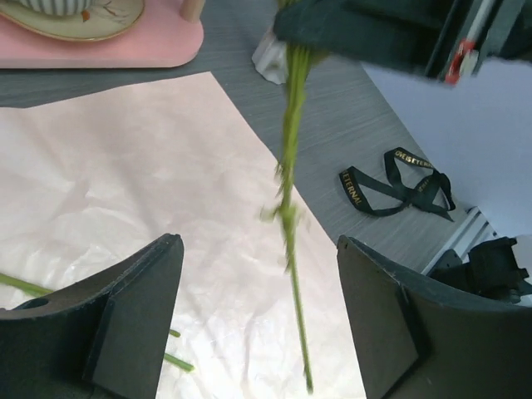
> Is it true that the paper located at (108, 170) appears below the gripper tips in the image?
No.
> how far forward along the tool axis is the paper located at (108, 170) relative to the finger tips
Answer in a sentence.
In the gripper's forward direction, the gap from the tips to the paper located at (108, 170) measures 18.1 centimetres.
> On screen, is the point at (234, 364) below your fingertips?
Yes.
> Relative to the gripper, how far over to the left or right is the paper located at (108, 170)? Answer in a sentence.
The TCP must translate sideways to align with the paper located at (108, 170), by 17.4 centimetres to the left.
